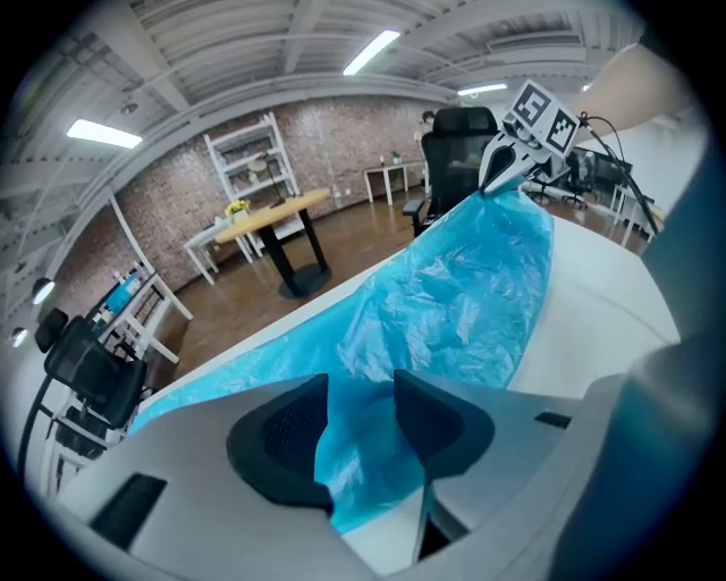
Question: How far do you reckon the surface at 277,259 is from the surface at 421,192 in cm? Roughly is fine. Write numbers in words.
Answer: three hundred seventy-nine centimetres

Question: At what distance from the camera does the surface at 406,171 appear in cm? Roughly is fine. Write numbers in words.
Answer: three hundred eighty-two centimetres

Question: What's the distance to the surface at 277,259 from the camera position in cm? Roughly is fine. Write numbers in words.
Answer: one hundred twenty-five centimetres

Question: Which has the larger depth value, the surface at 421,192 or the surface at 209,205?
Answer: the surface at 421,192

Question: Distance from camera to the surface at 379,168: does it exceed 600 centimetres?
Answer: no

